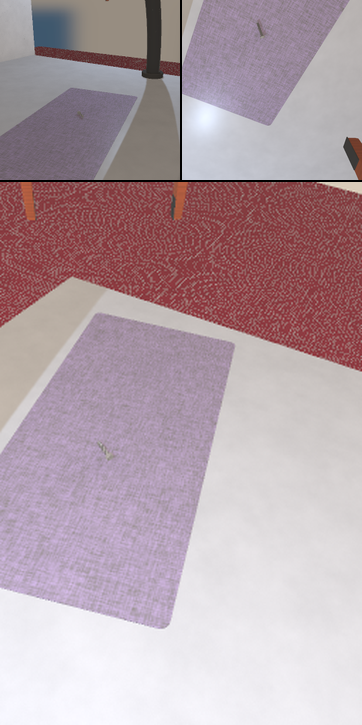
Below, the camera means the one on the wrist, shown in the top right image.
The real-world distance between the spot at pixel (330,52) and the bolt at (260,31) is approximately 0.16 m.
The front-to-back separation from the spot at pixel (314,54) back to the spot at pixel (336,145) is 0.13 m.
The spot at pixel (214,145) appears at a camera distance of 0.50 m.
